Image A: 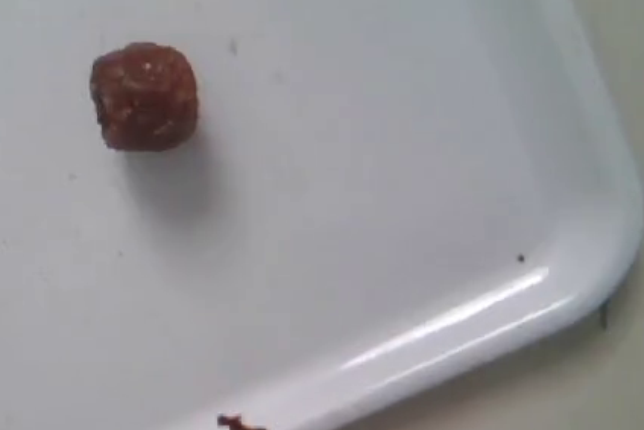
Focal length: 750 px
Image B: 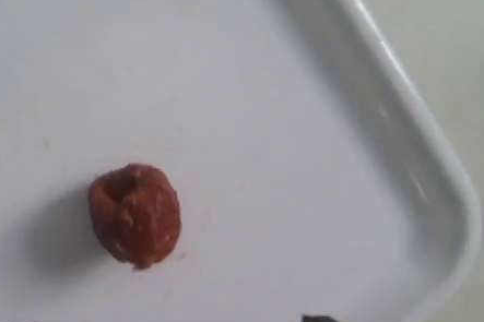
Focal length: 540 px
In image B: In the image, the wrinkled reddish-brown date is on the left.
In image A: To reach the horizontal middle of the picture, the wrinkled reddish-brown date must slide right.
